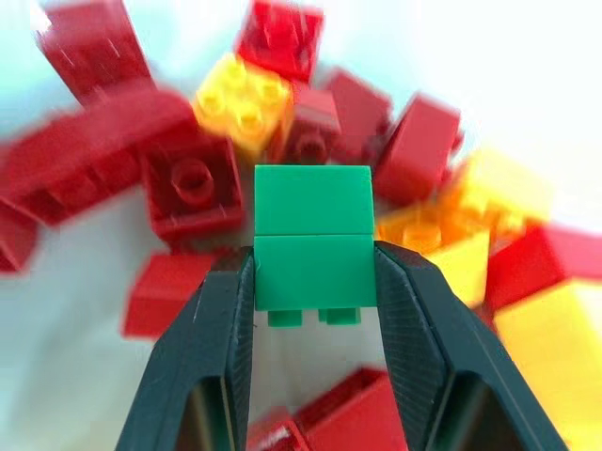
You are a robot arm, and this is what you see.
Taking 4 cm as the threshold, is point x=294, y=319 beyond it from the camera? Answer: Yes.
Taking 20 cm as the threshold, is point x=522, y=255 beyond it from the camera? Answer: No.
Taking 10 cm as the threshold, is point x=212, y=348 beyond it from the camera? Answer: No.
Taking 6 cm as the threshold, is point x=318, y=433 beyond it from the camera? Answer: Yes.
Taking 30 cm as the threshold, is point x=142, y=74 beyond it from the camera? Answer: No.
